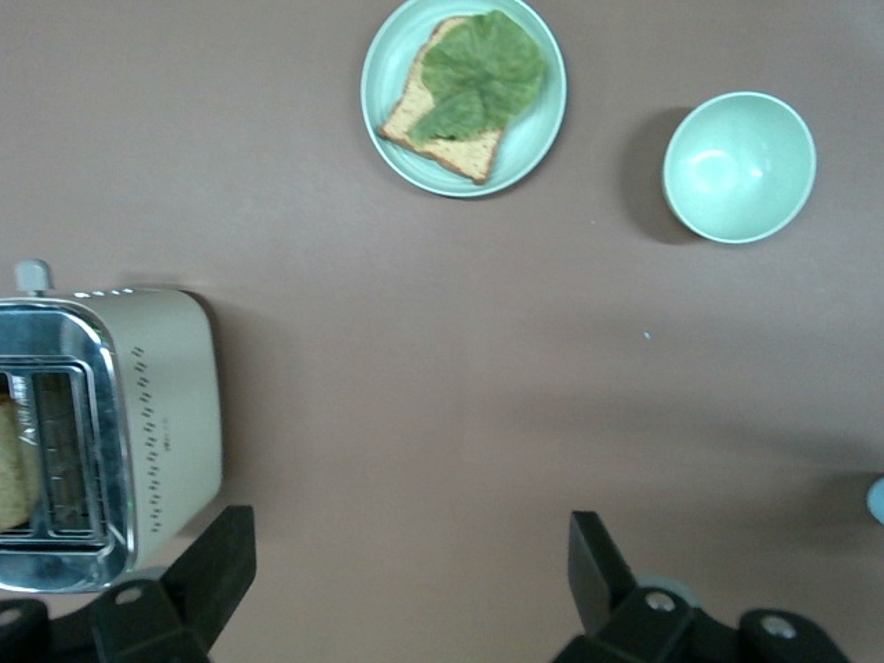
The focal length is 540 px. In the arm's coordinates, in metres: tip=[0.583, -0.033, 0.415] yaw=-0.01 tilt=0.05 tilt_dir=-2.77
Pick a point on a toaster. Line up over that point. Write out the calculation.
Toaster: pixel (111, 430)
Going straight down, the gripper lands at: (456, 352)
Error right in the picture ≈ -0.276 m
Error up in the picture ≈ -0.038 m
Picture right, in the arm's axes = (cos(yaw), sin(yaw)) = (cos(-0.01), sin(-0.01)) = (1.000, -0.010)
Picture up, in the arm's axes = (-sin(yaw), cos(yaw)) = (0.010, 1.000)
Move = error right × picture right + error up × picture up = -0.276 × (1.000, -0.010) + (-0.038) × (0.010, 1.000) = (-0.276, -0.035) m
New position = tip + move = (0.583, -0.033) + (-0.276, -0.035) = (0.307, -0.068) m
Length of the move = √((-0.276)² + (-0.035)²) = 0.278 m
Lined up before moving (within 0.02 m)? 0.278 ≥ 0.02, so no
